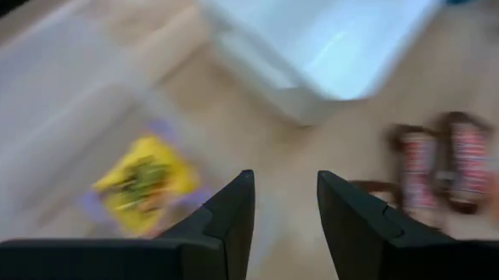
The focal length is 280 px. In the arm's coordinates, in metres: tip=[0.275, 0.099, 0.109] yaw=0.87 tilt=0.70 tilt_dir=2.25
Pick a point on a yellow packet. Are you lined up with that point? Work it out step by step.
Yellow packet: at (145, 182)
Spot straight below the gripper: (252, 206)
Gap right in the picture ≈ -0.076 m
Gap up in the picture ≈ 0.012 m
Picture right, in the arm's axes = (cos(yaw), sin(yaw)) = (cos(0.87), sin(0.87)) = (0.645, 0.764)
Picture up, in the arm's axes = (-sin(yaw), cos(yaw)) = (-0.764, 0.645)
Move = gap right × picture right + gap up × picture up = -0.076 × (0.645, 0.764) + 0.012 × (-0.764, 0.645) = (-0.058, -0.050) m
New position = tip + move = (0.275, 0.099) + (-0.058, -0.050) = (0.217, 0.049) m
Length of the move = √((-0.058)² + (-0.050)²) = 0.077 m
Lined up (within 0.02 m)? 0.077 ≥ 0.02, so no
